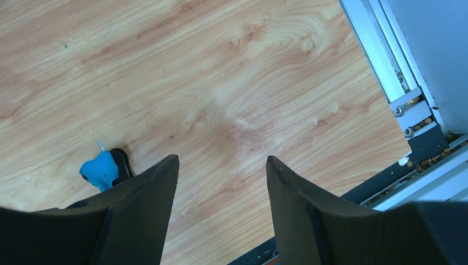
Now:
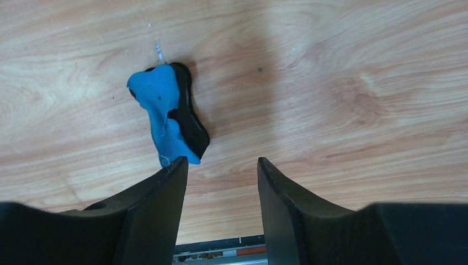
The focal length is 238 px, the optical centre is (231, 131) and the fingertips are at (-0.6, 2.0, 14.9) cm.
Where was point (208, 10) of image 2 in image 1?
[127, 111]
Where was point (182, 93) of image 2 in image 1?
[121, 167]
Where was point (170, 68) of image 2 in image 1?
[108, 152]
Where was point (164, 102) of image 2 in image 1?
[109, 177]
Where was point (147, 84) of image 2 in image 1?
[94, 168]
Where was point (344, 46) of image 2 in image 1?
[218, 107]
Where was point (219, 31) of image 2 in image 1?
[138, 121]
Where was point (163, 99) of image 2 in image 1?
[108, 175]
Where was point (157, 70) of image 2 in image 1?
[99, 157]
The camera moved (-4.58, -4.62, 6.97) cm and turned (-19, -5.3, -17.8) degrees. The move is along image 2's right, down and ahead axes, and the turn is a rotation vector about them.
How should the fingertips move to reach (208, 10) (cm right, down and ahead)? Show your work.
In image 1: (127, 111)
Lens distortion: small
Corrected for the turn = (127, 111) rotated by (19, 5.3, 17.8) degrees = (167, -2)
Disparity in x = 167 − 208 = -41 px
Pixels from centre = 167 − 231 = -64 px
Depth = (focal length × move right − pixels from centre × move ahead) ÷ disparity = (238 × (-4.58) − (-64) × 6.97) ÷ (-41) = (-1090.04 − (-446.08)) ÷ (-41) = -643.96 ÷ (-41) = 15.7 cm
Right of the camera = (x − centre x) × depth ÷ focal length = (208 − 231) × 15.7 ÷ 238 = -1.5 cm
Down from the camera = (y − centre y) × depth ÷ focal length = (10 − 131) × 15.7 ÷ 238 = -8.0 cm
From the fingertips = (right, down, depth) − fingertips = (-1.5, -8.0, 15.7) − (-0.6, 2.0, 14.9) = (-0.9, -10.0, 0.8) cm
Would closing now pinch that exact spot? no
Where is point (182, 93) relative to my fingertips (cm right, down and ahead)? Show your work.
In image 1: (121, 167)
Lens distortion: small
Corrected for the turn = (121, 167) rotated by (19, 5.3, 17.8) degrees = (151, 57)
Disparity in y = 57 − 93 = -36 px
Pixels from centre = 57 − 131 = -74 px
Depth = (focal length × move down − pixels from centre × move ahead) ÷ disparity = (238 × (-4.62) − (-74) × 6.97) ÷ (-36) = (-1099.56 − (-515.78)) ÷ (-36) = -583.78 ÷ (-36) = 16.2 cm
Right of the camera = (x − centre x) × depth ÷ focal length = (182 − 231) × 16.2 ÷ 238 = -3.3 cm
Down from the camera = (y − centre y) × depth ÷ focal length = (93 − 131) × 16.2 ÷ 238 = -2.6 cm
From the fingertips = (right, down, depth) − fingertips = (-3.3, -2.6, 16.2) − (-0.6, 2.0, 14.9) = (-2.7, -4.6, 1.3) cm
Would closing now pinch that exact spot? no
